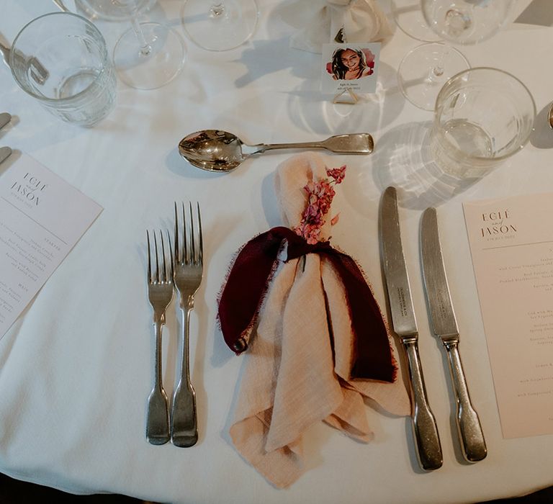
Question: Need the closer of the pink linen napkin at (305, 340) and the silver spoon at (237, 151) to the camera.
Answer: the pink linen napkin

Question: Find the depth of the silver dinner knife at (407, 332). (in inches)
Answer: 22.4 in

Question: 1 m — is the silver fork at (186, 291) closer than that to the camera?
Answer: yes

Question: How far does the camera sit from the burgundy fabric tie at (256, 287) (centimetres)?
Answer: 57.4 cm

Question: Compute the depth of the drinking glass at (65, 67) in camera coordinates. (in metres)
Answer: 0.657 m

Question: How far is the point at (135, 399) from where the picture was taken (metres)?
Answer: 0.572 m

